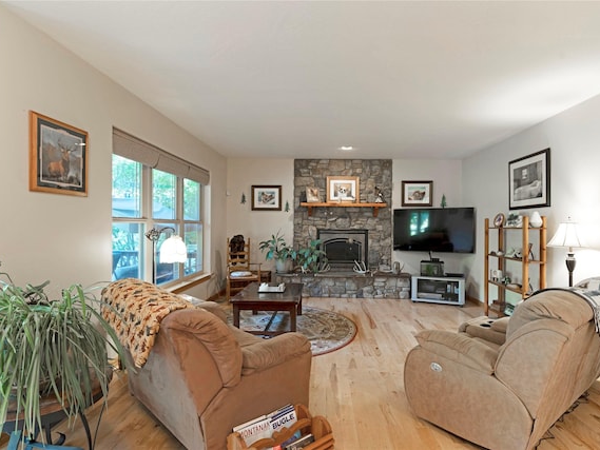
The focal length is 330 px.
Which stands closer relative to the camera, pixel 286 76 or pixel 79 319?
pixel 79 319

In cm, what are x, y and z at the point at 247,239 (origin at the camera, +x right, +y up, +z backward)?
(-95, -27, -602)

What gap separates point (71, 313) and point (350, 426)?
1666 mm

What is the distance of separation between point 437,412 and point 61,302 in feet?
6.66

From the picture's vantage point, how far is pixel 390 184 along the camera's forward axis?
5900mm

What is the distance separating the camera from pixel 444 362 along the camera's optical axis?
189 cm

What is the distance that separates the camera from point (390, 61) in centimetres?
233

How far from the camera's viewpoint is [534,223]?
3526 mm

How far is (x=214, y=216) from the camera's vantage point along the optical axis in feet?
17.8

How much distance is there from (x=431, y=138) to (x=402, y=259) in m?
2.33

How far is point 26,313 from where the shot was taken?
125 cm

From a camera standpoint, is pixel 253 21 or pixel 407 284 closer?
pixel 253 21

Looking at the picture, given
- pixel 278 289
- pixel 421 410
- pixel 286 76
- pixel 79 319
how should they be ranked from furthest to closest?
pixel 278 289
pixel 286 76
pixel 421 410
pixel 79 319

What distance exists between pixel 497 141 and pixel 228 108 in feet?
12.2

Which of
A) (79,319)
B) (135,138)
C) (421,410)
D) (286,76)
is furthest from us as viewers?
(135,138)

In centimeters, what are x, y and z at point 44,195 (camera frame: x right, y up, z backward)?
(-161, 19, -213)

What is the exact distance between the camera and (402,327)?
396 cm

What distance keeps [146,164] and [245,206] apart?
2.69m

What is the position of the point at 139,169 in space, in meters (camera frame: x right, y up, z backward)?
(-1.72, 0.60, -3.59)

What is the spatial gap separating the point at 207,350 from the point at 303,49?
6.30 ft

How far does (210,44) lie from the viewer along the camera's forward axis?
2.16 m

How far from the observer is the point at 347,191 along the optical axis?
19.2 feet

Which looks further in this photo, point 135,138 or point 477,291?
point 477,291
